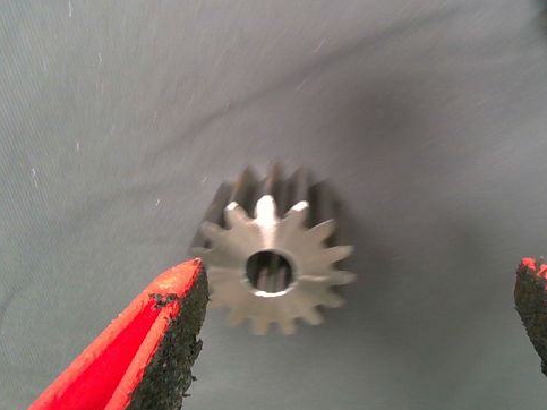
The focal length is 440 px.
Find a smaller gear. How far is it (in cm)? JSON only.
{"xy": [266, 238], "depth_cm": 12.9}
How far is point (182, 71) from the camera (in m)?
0.142
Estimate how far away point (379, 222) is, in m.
0.164
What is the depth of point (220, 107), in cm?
14.6
